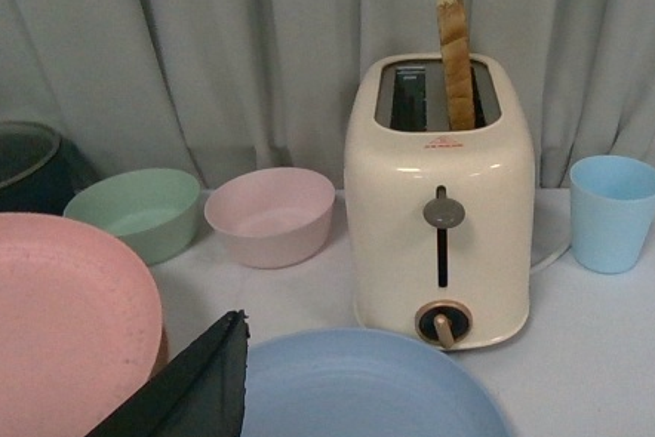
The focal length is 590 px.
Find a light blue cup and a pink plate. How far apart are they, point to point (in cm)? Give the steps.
Light blue cup: at (614, 211), depth ≈ 46.9 cm
Pink plate: at (30, 354), depth ≈ 39.2 cm
Gap across the image ≈ 42.6 cm
Depth gap = 46.9 - 39.2 = 7.7 cm
Straight-line distance = sqrt(gap across the image^2 + depth gap^2) = sqrt(42.6^2 + 7.7^2) = 43.3 cm
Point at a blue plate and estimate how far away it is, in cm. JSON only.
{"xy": [363, 433], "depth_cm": 37.2}
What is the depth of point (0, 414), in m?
0.364
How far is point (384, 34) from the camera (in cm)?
51.4
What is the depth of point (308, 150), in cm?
58.9
